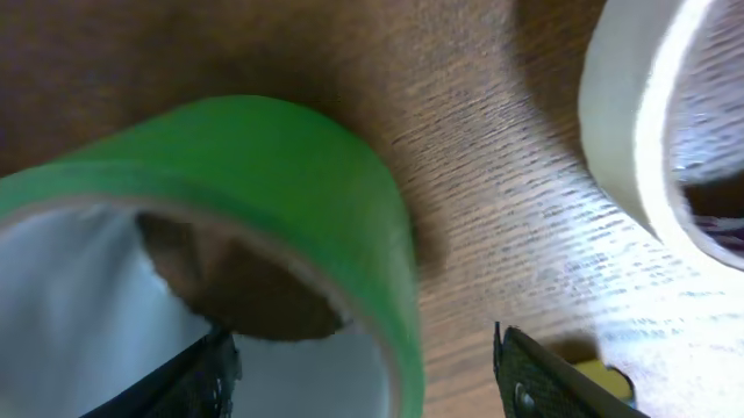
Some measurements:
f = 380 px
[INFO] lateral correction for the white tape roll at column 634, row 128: Right by 4.9 centimeters
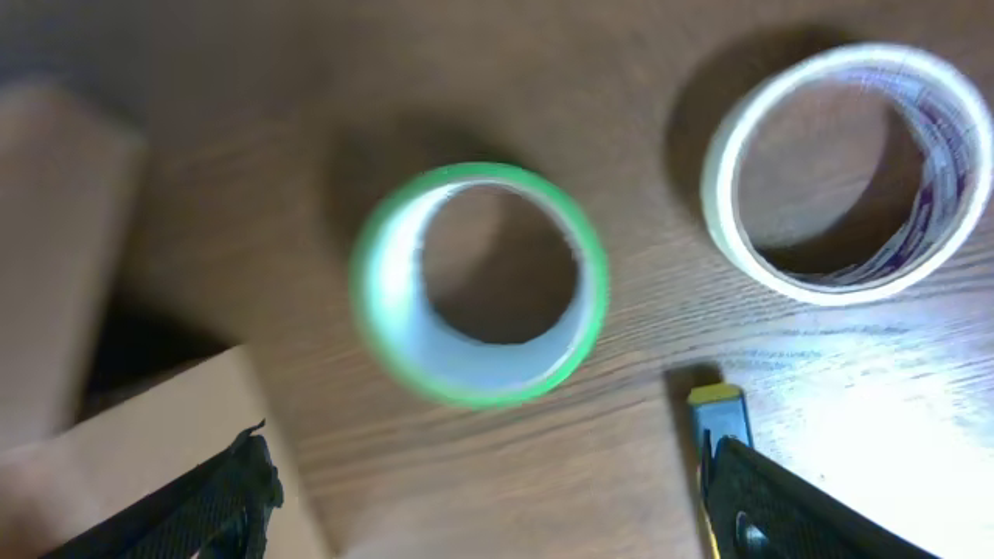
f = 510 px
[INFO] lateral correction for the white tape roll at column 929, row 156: Right by 17.1 centimeters
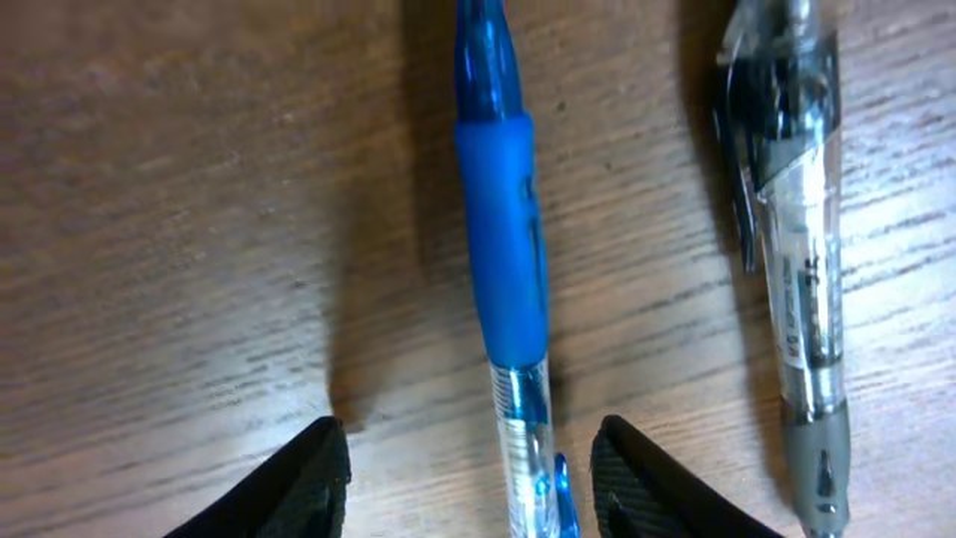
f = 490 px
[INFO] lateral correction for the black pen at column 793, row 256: Right by 5.2 centimeters
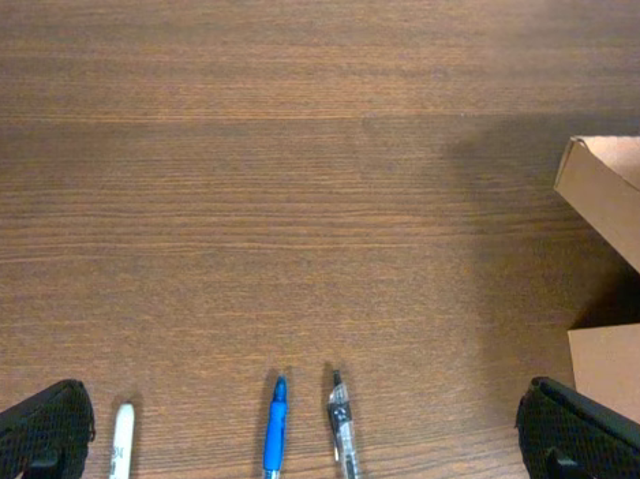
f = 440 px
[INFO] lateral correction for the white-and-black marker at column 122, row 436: Left by 12.0 centimeters
